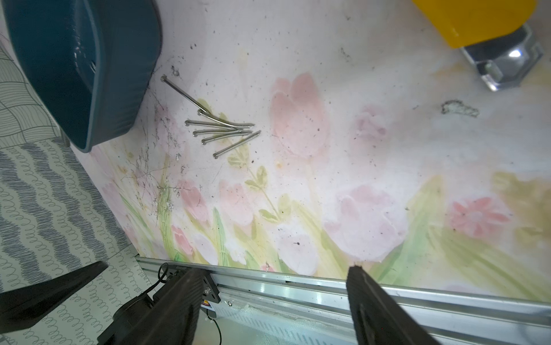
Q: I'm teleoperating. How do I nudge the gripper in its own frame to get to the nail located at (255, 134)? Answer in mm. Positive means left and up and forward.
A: +19, +30, +125
